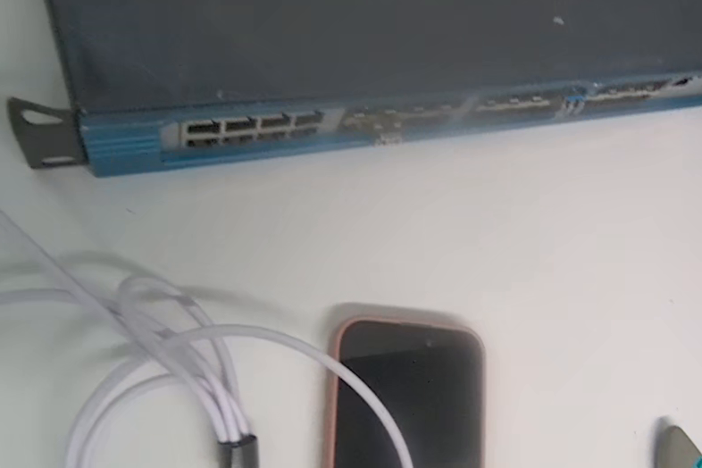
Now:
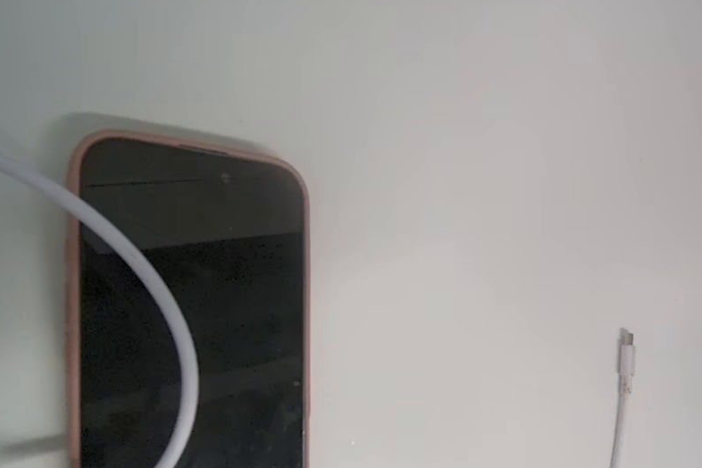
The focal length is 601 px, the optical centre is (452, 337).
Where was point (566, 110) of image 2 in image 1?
[695, 266]
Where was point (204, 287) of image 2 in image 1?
[417, 423]
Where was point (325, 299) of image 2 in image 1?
[497, 432]
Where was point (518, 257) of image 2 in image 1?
[655, 394]
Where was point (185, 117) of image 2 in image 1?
[403, 301]
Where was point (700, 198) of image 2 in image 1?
out of view
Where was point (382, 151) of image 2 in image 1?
[541, 314]
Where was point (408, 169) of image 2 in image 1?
[561, 326]
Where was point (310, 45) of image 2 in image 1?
[488, 241]
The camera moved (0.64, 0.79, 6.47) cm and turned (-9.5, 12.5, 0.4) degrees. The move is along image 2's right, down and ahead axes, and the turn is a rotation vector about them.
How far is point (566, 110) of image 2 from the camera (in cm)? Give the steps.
In image 1: (695, 266)
Lens distortion: small, but non-square pixels can throw off triangulation
Depth ≈ 31.8 cm
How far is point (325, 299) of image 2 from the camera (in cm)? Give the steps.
In image 1: (497, 432)
Lens distortion: small
Without the rotation = (497, 432) rotated by (9.5, -12.5, -0.4) degrees = (365, 332)
Disparity in x = 365 - 325 = 40 px
Pixels from centre = 365 - 452 = -87 px
Depth = (focal length * move right - pixels from centre * move ahead) / disparity = (601 * 0.64 - (-87) * 6.47) / 40 = (384.64 - (-562.89)) / 40 = 947.53 / 40 = 23.7 cm
